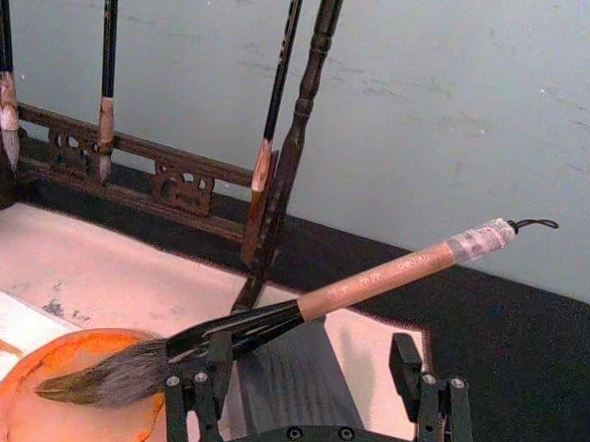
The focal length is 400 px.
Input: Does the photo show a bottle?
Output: no
Input: Tell me how far into the scene the surface at (478,108) sits, measured from the camera. Measure in cm. Use a full sentence.
Output: The picture puts the surface at (478,108) at a depth of 40.4 cm.
Input: Find a grey block. Give the pixel, then the depth in cm.
Output: (287,381), 21.1 cm
Input: At which pixel can you see a brush, and how far away, in cm?
Output: (377,281), 20.0 cm
Input: For this image, determine the depth of the surface at (269,222). Measure in cm. Use a full sentence.
Output: The surface at (269,222) lies at roughly 28.7 cm from the camera.
